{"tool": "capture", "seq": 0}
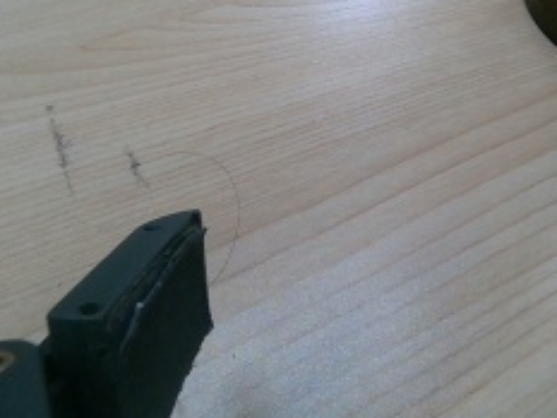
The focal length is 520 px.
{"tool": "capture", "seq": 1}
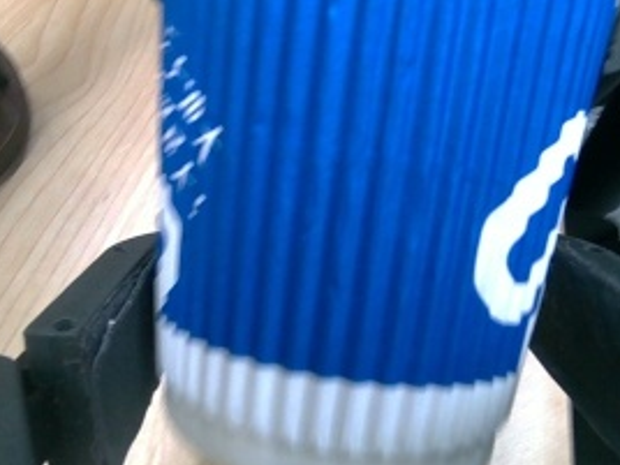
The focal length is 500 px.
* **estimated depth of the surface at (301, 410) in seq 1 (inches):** 2.7
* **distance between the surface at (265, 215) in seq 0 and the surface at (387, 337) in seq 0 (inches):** 2.2
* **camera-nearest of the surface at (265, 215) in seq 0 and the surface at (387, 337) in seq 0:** surface at (387, 337) in seq 0
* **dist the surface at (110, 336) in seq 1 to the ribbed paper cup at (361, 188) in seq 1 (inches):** 1.6
